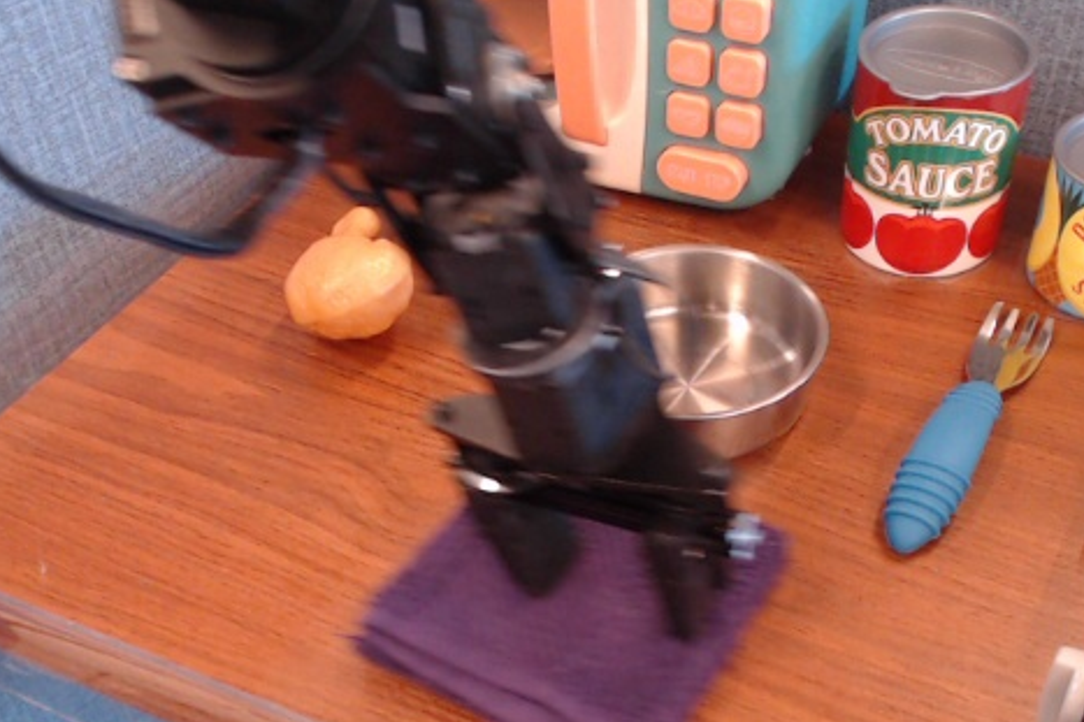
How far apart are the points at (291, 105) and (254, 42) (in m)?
0.03
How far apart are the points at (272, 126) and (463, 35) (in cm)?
4.4
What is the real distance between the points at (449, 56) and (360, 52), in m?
0.04
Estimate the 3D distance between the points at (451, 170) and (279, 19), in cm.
7.1
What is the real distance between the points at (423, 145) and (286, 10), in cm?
5.9
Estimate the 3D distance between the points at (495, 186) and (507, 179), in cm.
0.5
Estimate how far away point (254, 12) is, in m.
0.24
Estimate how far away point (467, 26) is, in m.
0.29
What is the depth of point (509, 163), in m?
0.31
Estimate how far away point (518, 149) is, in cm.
31.6
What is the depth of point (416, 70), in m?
0.28
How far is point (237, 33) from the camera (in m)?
0.24
